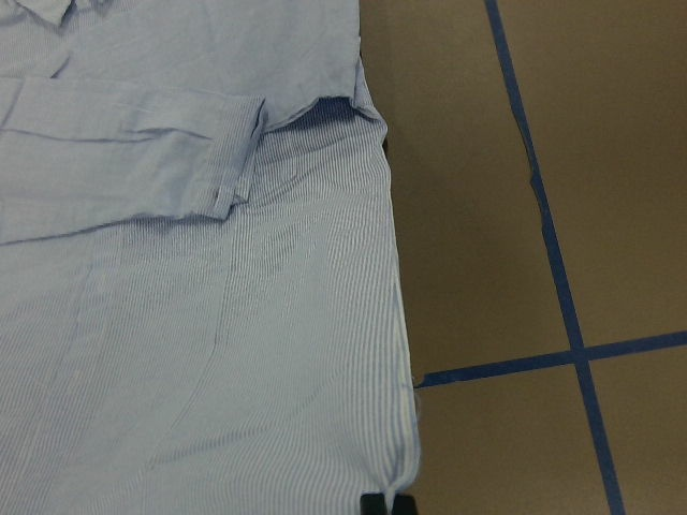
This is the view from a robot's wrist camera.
From the camera, how far is the surface at <232, 150>? Tell me briefly.
=> 394 millimetres or so.
What depth would a depth sensor at the camera report for the surface at <117, 27>? Tell me briefly.
=> Roughly 454 millimetres.
Could you estimate how far the surface at <218, 157> is from the camera? Tell me briefly.
=> Roughly 394 millimetres from the viewpoint.
The surface at <117, 27> and the surface at <218, 157>: distance? Tell me briefly.
=> About 180 millimetres.
is the surface at <136, 109> closer than 990 millimetres to the camera
=> yes
At what distance from the camera does the surface at <658, 157> appear? Tell me briefly.
=> Close to 397 millimetres.
I'm checking: the surface at <536, 247> further than 900 millimetres from the camera?
=> no
